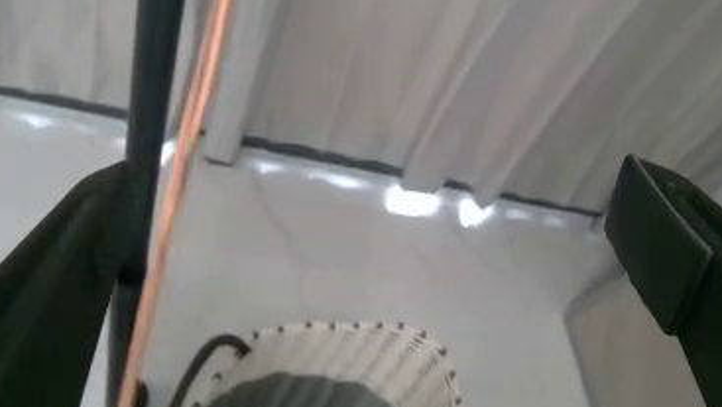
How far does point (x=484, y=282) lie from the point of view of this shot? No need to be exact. It's 1.5 m away.
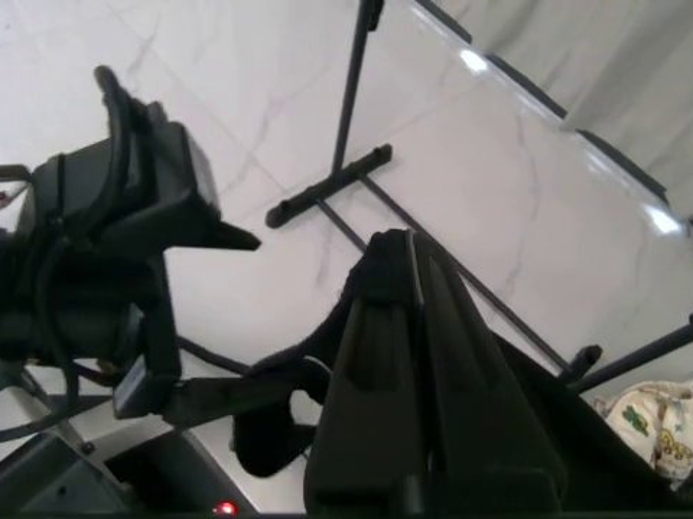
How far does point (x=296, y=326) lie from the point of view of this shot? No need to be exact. It's 1.0 m away.
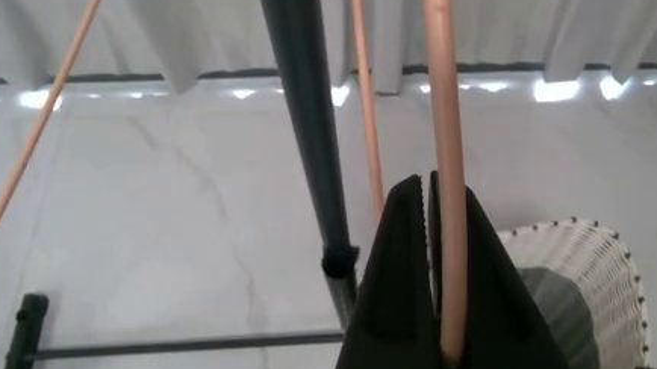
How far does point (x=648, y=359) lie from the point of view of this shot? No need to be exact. It's 0.6 m away.
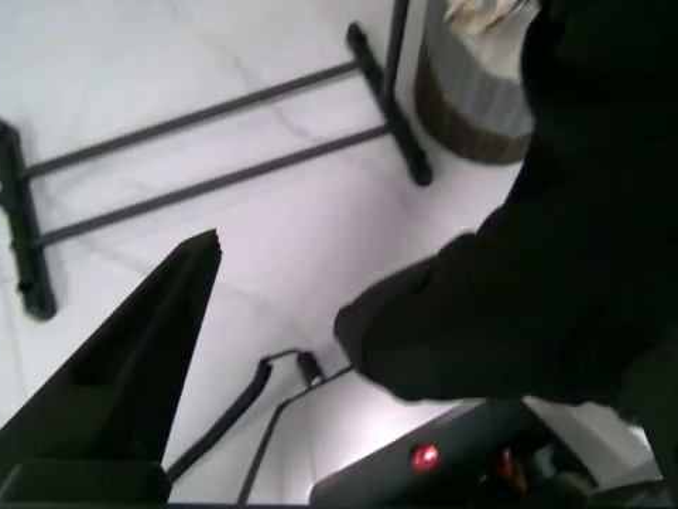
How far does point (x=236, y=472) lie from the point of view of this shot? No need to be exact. It's 0.7 m away.
